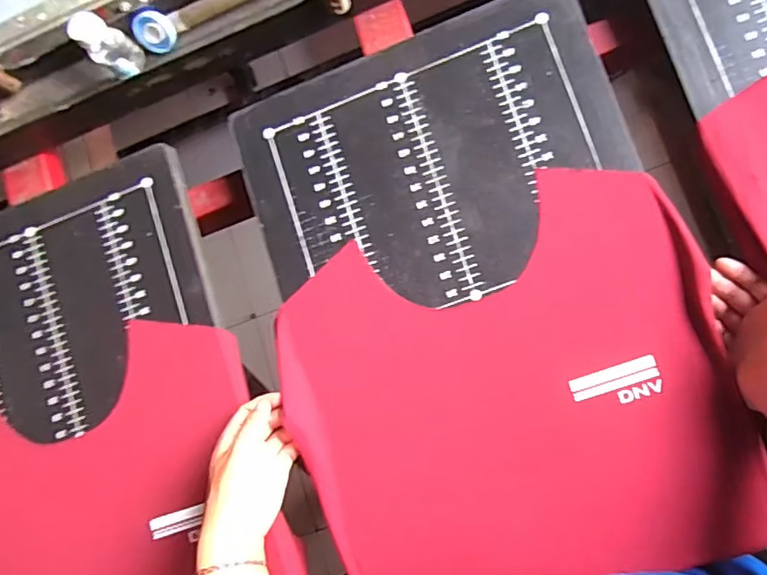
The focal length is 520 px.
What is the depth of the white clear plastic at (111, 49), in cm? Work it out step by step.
Endpoints: (68, 20), (142, 69)
Actual span ≈ 9.8 cm
Span in pixels = √((142 - 68)² + (69 - 20)²) = 89 px
Depth = focal length · actual span / span in pixels = 520 · 9.8 / 89 = 57.3 cm
